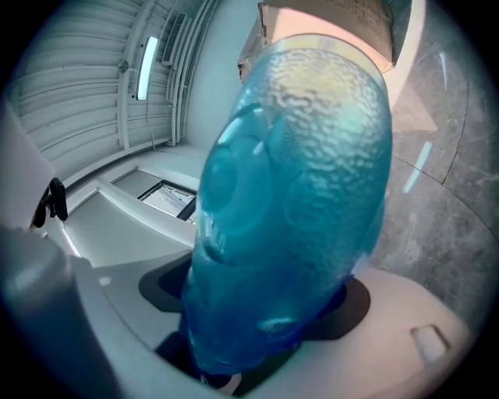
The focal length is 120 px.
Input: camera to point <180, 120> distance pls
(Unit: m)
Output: 2.41m
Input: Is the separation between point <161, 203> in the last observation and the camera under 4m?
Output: Yes
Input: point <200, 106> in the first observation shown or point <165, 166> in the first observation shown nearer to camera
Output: Point <165, 166> in the first observation shown
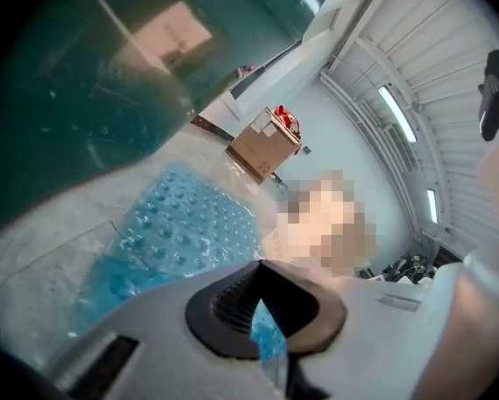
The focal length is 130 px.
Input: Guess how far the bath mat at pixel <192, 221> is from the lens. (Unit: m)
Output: 0.30m
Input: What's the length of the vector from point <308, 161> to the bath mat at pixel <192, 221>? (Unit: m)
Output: 3.14m
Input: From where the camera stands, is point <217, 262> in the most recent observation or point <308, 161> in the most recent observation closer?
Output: Point <217, 262> in the most recent observation
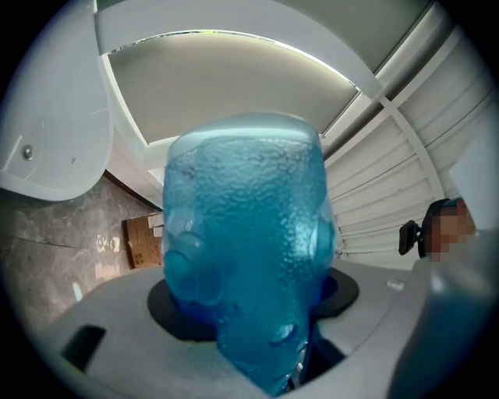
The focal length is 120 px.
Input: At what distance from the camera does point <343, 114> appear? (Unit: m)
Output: 1.03m
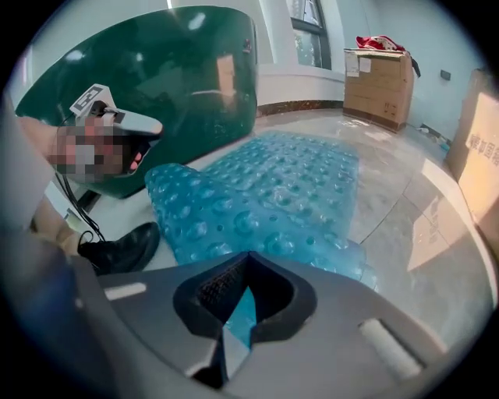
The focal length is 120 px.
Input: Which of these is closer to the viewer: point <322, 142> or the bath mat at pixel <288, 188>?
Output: The bath mat at pixel <288, 188>
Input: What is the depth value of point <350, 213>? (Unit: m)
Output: 0.17m
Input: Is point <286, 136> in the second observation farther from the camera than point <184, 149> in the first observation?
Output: No
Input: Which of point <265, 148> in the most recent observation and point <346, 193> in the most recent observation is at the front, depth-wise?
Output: Point <346, 193> in the most recent observation
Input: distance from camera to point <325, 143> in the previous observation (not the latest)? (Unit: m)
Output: 1.42m
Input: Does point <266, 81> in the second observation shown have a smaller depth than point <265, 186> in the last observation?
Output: No
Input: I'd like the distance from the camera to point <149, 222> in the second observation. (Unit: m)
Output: 0.22m
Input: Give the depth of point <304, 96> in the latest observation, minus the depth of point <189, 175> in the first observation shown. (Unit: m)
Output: -0.84m
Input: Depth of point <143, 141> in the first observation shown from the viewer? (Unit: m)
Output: 1.91m
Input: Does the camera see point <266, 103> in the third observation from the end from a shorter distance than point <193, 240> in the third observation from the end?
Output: No
